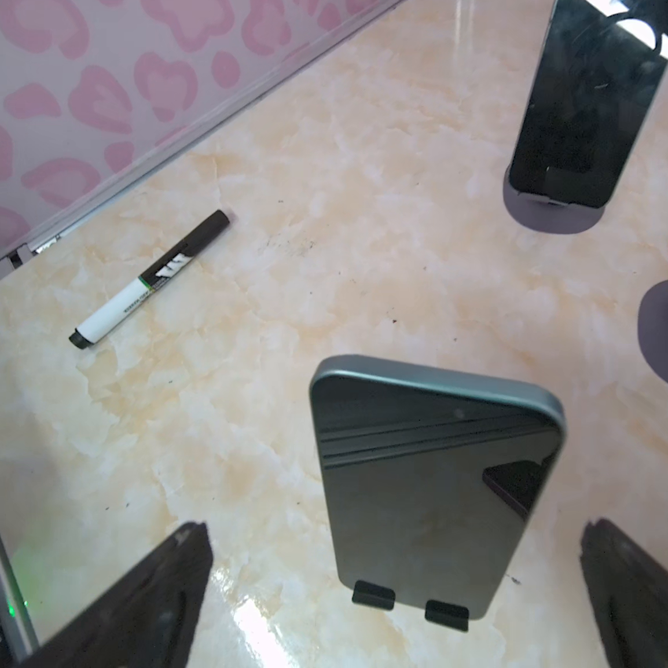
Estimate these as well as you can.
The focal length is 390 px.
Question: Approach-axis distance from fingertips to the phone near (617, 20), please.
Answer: 0.205 m

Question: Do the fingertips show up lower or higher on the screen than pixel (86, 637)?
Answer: higher

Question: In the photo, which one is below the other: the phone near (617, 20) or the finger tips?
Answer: the finger tips

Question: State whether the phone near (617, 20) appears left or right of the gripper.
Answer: right

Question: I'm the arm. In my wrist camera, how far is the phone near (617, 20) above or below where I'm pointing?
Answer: up: 0.132 m

